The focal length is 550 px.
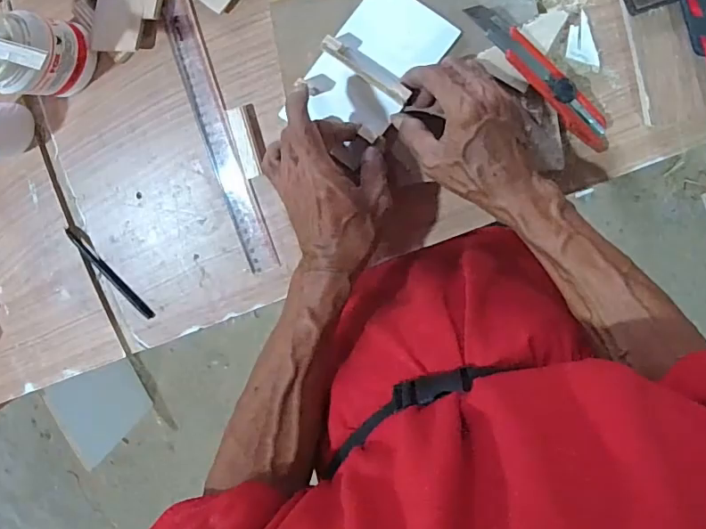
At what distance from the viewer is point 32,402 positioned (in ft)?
5.225

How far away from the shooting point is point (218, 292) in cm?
54.5

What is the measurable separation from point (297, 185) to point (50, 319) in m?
0.379

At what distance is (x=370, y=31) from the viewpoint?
448 mm

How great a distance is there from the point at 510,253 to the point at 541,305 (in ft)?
0.320

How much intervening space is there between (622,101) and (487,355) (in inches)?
11.00

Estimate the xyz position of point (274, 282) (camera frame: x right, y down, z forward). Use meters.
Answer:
(-0.077, 0.018, 0.536)

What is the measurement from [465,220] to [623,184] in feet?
2.889

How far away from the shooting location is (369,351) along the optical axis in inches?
16.65

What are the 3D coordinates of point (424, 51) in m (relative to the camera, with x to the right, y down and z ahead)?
(0.061, -0.183, 0.443)

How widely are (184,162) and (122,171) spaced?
73 millimetres

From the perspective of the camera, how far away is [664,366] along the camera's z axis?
328 millimetres

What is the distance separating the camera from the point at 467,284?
0.446 m

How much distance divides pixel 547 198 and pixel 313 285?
0.638ft

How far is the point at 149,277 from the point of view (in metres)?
0.553

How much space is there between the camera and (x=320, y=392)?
0.419m

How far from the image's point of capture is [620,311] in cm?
35.2

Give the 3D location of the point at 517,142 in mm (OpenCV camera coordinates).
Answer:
(126, -94, 402)
